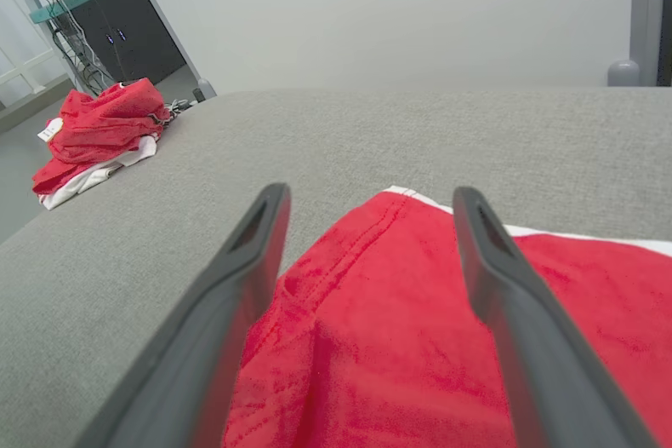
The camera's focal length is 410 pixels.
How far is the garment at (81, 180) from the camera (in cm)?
47.3
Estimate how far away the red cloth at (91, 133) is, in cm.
47.9
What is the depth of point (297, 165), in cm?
34.8
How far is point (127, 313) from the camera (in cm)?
26.9
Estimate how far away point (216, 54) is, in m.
1.03
